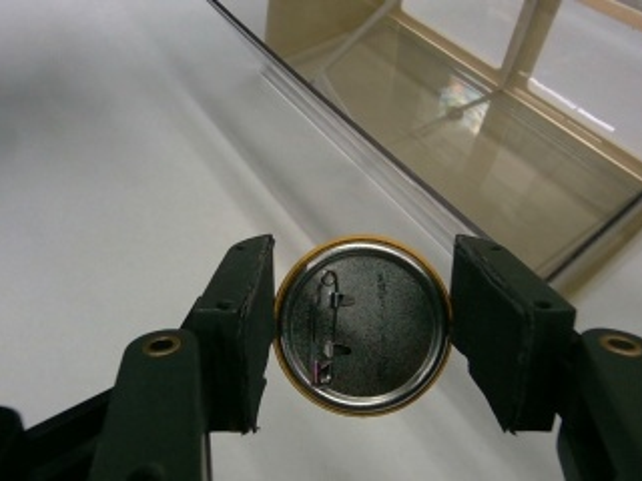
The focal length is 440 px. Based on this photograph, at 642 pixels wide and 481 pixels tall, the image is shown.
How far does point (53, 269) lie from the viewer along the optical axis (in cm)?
22.9

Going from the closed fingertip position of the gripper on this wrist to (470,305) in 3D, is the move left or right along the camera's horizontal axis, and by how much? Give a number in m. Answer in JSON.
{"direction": "right", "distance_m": 0.019}

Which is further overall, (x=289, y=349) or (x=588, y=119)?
(x=588, y=119)

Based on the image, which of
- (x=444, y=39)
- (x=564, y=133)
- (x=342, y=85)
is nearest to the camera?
(x=564, y=133)

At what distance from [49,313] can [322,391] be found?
0.184 metres

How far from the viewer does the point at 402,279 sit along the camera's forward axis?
0.088 meters

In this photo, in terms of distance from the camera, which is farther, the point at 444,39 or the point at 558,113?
the point at 444,39

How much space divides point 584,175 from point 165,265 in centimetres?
24.7

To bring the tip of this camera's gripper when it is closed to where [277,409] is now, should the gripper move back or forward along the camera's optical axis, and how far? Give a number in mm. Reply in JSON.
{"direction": "forward", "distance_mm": 73}

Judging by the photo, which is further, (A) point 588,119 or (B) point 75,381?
(A) point 588,119

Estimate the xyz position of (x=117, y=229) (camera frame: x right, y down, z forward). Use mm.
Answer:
(-113, -6, 244)

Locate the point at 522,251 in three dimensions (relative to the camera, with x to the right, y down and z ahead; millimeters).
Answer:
(106, 6, 227)

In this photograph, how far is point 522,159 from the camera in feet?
0.876

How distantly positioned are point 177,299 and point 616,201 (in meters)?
0.247

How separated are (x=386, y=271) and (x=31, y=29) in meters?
0.429

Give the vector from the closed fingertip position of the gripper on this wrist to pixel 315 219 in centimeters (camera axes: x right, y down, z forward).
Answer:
(-1.3, -1.8, 13.3)

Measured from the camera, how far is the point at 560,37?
13.93 inches

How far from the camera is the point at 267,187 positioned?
260 millimetres

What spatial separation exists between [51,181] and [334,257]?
0.813 ft

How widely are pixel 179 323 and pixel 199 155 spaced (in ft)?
0.382

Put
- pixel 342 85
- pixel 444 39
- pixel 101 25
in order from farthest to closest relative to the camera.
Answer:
pixel 101 25 → pixel 444 39 → pixel 342 85

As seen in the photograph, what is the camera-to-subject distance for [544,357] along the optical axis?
68mm

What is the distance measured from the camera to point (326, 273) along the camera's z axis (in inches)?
3.46

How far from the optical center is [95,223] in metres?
0.246

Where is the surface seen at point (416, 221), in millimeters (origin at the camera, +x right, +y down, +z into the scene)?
(53, -11, 243)

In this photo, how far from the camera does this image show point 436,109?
0.295 meters

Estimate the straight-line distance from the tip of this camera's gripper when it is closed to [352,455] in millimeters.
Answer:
101
